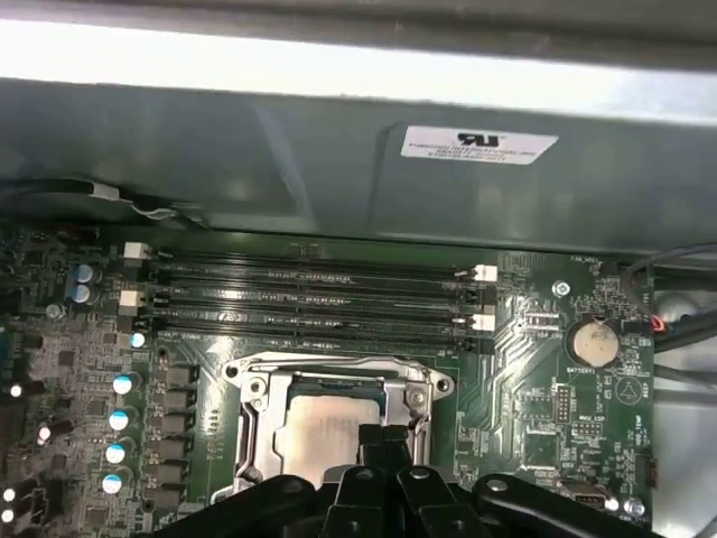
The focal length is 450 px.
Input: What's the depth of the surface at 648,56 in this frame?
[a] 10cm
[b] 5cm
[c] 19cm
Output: [b] 5cm
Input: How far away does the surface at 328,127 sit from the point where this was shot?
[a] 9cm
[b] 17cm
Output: [a] 9cm
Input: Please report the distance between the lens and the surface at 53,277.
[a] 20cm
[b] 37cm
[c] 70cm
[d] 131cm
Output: [a] 20cm
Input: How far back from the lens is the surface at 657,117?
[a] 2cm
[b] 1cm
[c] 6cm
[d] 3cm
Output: [c] 6cm
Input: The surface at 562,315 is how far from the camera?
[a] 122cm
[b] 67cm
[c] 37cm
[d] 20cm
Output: [d] 20cm
